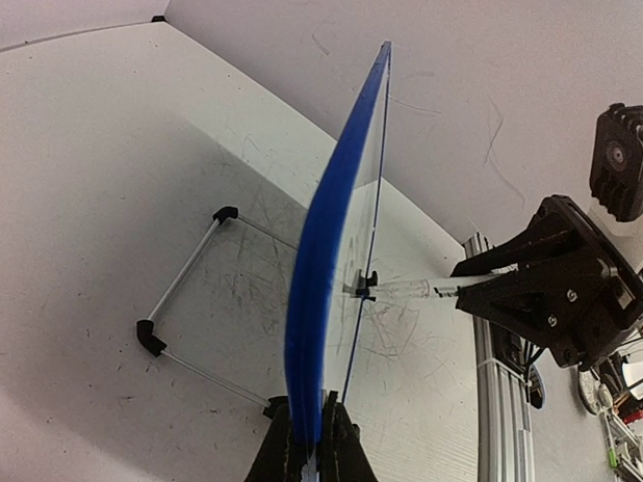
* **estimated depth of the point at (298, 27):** 20.4 in
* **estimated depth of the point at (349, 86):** 21.9 in
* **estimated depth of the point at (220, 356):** 9.1 in
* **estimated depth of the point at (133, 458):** 6.1 in
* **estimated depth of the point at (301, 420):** 2.6 in
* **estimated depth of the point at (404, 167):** 24.0 in
